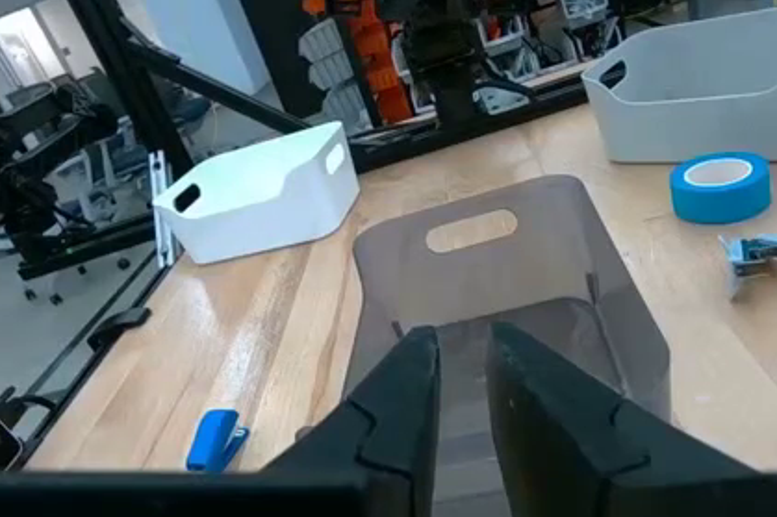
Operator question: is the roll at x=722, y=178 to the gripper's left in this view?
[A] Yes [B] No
[B]
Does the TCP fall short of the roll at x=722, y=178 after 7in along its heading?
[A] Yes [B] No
[A]
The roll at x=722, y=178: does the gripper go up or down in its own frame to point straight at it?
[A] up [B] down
[B]
